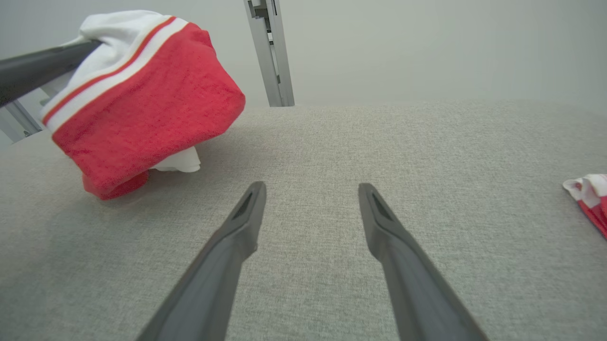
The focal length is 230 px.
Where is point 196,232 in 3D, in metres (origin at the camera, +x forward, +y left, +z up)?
(0.188, 0.086, -0.051)

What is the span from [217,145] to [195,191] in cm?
8.0

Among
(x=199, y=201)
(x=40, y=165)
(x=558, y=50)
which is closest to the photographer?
(x=199, y=201)

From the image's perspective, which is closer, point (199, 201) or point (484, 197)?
point (484, 197)

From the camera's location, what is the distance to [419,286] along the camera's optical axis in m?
0.061

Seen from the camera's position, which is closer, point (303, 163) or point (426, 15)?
point (303, 163)

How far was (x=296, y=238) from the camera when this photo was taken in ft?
0.568

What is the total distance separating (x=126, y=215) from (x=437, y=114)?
36.5cm

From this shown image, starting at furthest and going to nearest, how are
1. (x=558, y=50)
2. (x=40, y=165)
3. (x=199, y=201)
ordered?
(x=558, y=50), (x=40, y=165), (x=199, y=201)

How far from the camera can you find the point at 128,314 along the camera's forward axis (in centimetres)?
14.8

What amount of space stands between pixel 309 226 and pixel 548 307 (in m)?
0.147

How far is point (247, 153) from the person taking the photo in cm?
26.6

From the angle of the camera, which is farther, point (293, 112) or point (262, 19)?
point (262, 19)

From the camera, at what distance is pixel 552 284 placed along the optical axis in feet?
0.429

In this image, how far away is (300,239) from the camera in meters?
0.172

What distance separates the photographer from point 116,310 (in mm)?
150

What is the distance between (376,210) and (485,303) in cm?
10.5

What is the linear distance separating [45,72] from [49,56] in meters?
0.011

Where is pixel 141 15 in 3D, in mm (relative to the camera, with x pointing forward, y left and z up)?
(175, 126, 119)

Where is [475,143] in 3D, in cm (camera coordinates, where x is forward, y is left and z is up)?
(23.8, -17.7, 2.6)

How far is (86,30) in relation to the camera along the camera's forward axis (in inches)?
6.32

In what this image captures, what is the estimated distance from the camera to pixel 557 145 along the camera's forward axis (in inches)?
8.86

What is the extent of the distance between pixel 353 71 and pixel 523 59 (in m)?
0.386
